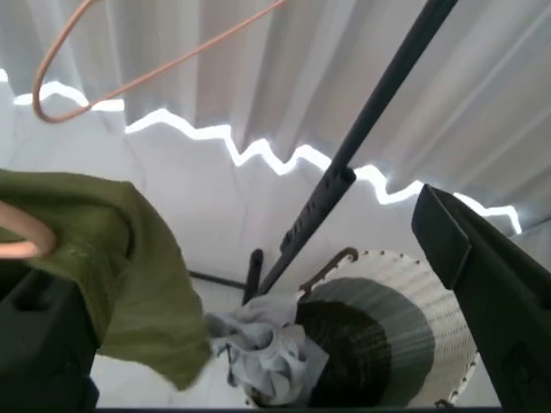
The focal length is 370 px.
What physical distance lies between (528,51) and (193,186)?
3.358 feet

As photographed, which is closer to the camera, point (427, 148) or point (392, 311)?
point (392, 311)

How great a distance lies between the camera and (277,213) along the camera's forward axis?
4.265 feet

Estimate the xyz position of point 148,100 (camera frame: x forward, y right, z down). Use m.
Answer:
(1.267, -0.446, -0.373)

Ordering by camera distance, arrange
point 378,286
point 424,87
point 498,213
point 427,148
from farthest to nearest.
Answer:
point 498,213, point 427,148, point 424,87, point 378,286

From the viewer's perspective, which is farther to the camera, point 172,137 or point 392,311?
point 172,137

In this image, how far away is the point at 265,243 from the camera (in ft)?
4.048

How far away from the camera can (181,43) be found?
1068mm

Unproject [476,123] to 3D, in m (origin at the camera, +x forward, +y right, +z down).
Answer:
(1.183, 0.619, -0.257)

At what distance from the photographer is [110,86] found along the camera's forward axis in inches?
48.76

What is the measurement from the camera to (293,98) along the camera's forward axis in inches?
46.17

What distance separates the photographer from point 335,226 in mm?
1335

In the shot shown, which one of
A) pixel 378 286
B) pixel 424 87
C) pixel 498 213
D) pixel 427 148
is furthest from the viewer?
pixel 498 213

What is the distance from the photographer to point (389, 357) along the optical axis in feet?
3.321

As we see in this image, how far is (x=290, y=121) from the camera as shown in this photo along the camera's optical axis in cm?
124.7

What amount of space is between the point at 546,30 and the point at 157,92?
1.105 meters

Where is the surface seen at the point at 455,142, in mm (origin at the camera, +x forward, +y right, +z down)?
(1261, 589, -210)

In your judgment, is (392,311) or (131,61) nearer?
(392,311)

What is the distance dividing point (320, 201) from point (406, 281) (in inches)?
17.13

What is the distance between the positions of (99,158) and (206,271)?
542mm

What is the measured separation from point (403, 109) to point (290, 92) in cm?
35.4

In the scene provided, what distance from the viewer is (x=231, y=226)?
1.233 metres

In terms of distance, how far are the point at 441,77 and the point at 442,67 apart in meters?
0.034
